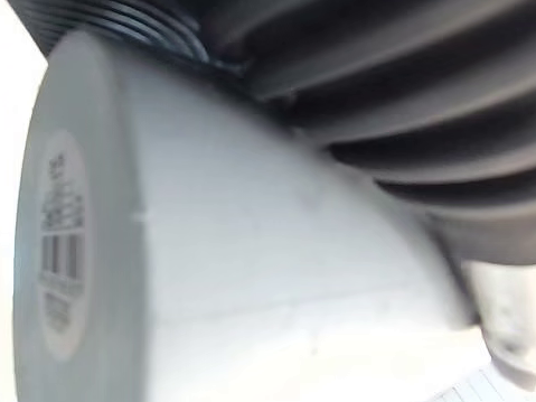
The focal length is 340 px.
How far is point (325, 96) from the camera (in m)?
0.064
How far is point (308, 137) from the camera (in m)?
0.069
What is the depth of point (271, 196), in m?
0.060
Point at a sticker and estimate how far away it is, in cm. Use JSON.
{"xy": [65, 245], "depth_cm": 7.0}
